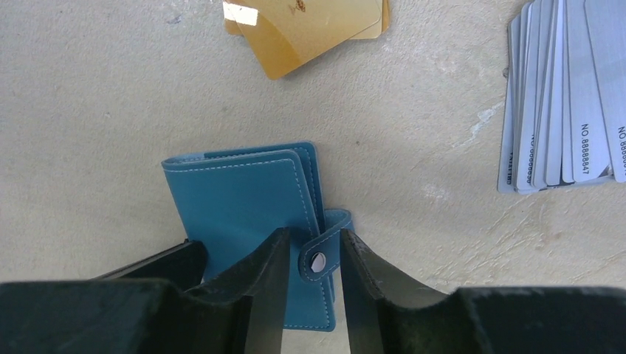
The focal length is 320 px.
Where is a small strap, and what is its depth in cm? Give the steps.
Location: (322, 245)
Endpoints: (310, 281), (339, 209)
Size in pixels = sqrt((339 - 310)^2 + (281 - 209)^2) = 78 px
True size ≈ 4.1 cm
Distance from the camera = focal length * true size / size in pixels = 320 * 4.1 / 78 = 16.8 cm
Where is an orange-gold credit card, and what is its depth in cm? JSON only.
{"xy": [292, 29], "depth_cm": 13.3}
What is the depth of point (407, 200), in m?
0.173
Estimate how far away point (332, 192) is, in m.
0.173
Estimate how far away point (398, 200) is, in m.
0.173
